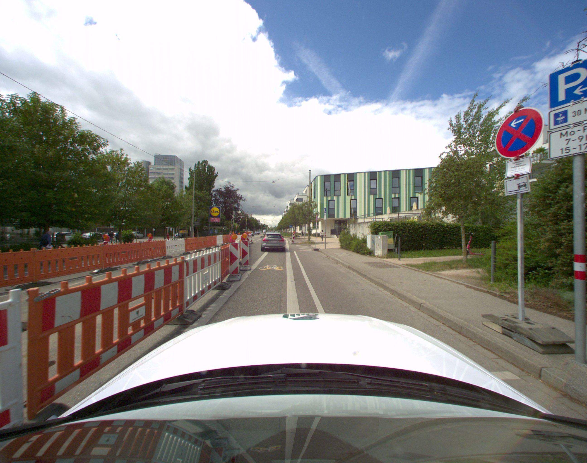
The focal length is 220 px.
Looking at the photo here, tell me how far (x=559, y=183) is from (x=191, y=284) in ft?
22.7

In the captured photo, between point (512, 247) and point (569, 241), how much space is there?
6.32 ft

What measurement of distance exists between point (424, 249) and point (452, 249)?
1497 mm

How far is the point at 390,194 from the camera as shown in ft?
119

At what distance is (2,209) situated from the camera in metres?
10.7

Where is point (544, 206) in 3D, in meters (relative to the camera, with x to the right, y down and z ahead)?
(4.65, -0.44, 4.14)

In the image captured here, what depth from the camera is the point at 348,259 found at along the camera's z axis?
11.0 meters

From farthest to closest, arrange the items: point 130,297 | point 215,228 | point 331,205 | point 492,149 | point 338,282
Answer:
1. point 215,228
2. point 331,205
3. point 338,282
4. point 492,149
5. point 130,297

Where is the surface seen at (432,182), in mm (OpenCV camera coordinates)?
(5684, -1976, 9278)

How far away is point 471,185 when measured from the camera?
26.4 ft

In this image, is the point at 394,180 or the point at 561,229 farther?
the point at 394,180

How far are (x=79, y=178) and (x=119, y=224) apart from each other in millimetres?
4360

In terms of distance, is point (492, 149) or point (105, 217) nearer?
point (492, 149)

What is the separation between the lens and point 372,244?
12.7 meters

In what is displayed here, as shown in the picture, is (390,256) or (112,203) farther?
(112,203)

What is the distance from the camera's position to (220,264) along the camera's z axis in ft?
19.5

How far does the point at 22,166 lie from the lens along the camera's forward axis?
1137cm

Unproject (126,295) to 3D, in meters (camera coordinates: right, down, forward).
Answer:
(-1.99, 0.75, 2.55)

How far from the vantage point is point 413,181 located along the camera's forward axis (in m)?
35.3

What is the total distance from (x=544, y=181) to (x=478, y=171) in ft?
190

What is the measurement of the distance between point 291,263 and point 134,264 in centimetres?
793

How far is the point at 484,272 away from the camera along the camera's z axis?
610 cm

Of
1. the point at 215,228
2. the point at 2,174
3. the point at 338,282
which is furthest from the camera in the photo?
the point at 215,228
